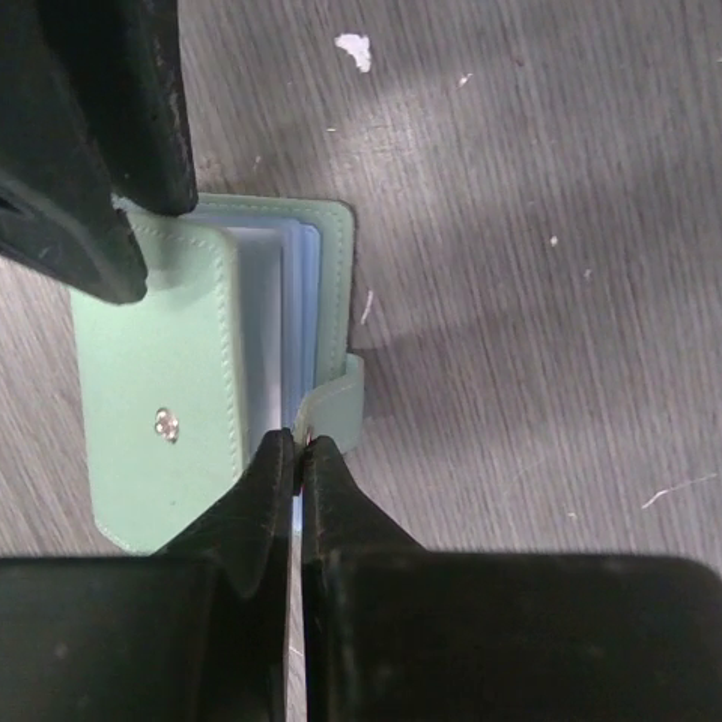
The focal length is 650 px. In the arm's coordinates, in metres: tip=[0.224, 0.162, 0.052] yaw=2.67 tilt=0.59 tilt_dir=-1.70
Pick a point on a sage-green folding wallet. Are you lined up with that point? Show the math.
Sage-green folding wallet: at (203, 360)
Going straight down, the gripper lands at: (327, 392)
Offset right in the picture: about -0.019 m
Offset up in the picture: about 0.020 m
Picture right, in the arm's axes = (cos(yaw), sin(yaw)) = (cos(2.67), sin(2.67)) = (-0.891, 0.454)
Picture up, in the arm's axes = (-sin(yaw), cos(yaw)) = (-0.454, -0.891)
Move = offset right * picture right + offset up * picture up = -0.019 * (-0.891, 0.454) + 0.020 * (-0.454, -0.891) = (0.008, -0.026) m
Goal = tip + move = (0.224, 0.162) + (0.008, -0.026) = (0.232, 0.136) m
Length of the move = sqrt(0.008^2 + (-0.026)^2) = 0.027 m
Lined up (within 0.02 m)? 0.027 >= 0.02, so no
